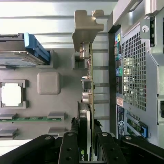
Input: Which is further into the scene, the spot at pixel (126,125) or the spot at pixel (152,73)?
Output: spot at pixel (126,125)
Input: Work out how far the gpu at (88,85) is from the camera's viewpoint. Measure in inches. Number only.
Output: 5.7
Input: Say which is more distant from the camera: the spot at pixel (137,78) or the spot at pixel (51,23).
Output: spot at pixel (51,23)
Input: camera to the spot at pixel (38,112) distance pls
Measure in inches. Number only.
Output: 12.1
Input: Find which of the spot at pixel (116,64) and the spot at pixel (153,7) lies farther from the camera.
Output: spot at pixel (116,64)
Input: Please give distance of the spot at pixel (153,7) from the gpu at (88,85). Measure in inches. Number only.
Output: 4.7
